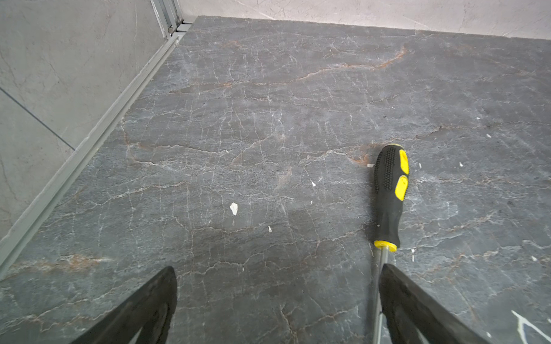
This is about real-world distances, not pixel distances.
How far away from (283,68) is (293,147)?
0.421ft

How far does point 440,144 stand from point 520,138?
0.278ft

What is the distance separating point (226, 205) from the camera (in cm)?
16.9

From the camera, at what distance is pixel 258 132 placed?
8.30 inches

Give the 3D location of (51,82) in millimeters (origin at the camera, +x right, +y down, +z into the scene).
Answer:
(-254, -95, 232)

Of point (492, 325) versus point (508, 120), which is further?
point (508, 120)

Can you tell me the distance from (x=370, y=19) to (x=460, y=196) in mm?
322

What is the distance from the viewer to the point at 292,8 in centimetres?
34.9

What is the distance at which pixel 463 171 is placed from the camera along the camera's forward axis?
0.600 ft

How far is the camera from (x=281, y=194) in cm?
17.3

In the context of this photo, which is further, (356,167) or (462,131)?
(462,131)

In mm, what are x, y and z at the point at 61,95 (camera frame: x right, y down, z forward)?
(-253, -85, 242)

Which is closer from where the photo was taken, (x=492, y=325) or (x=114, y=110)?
(x=492, y=325)

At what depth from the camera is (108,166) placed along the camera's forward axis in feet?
0.632

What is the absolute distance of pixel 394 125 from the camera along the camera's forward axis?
0.702 feet

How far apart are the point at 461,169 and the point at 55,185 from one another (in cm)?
41.3

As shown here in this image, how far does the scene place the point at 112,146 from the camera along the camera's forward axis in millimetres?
205

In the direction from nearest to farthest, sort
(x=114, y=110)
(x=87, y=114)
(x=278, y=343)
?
(x=278, y=343) → (x=87, y=114) → (x=114, y=110)

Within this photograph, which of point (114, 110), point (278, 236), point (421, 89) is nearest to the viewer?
point (278, 236)

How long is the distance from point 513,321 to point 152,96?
362 millimetres

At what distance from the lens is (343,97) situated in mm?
237

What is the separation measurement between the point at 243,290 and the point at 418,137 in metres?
0.208

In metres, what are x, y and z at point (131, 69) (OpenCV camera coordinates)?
(-0.227, -0.152, 0.322)
